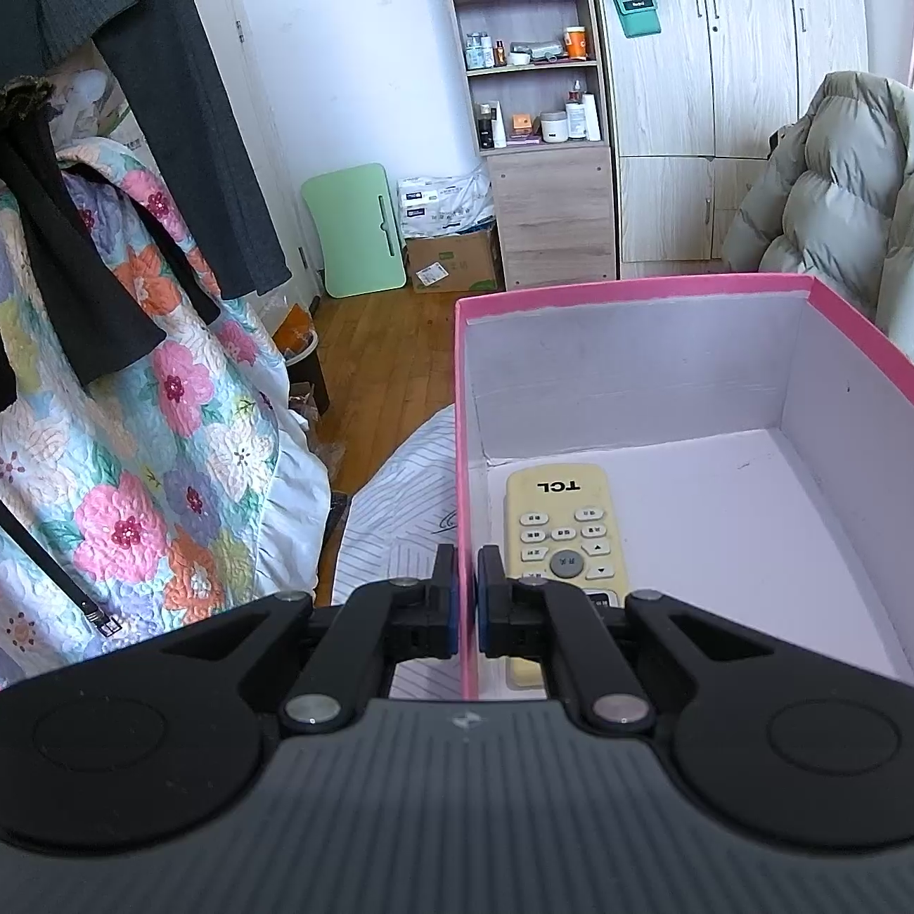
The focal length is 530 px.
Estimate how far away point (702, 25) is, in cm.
122.8
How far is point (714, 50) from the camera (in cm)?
128.6
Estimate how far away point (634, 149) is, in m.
1.587
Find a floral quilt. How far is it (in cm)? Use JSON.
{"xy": [173, 484], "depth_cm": 78.3}
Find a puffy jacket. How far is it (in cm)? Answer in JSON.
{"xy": [868, 198], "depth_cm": 65.9}
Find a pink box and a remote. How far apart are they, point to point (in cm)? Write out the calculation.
Pink box: at (798, 486), depth ~ 25.8 cm
Remote: at (563, 534), depth ~ 24.8 cm
Difference in the image plane ~ 14.7 cm
Depth difference = 25.8 - 24.8 = 1.0 cm
Distance = sqrt(difference in the image plane**2 + depth difference**2) = sqrt(14.7**2 + 1.0**2) = 14.7 cm
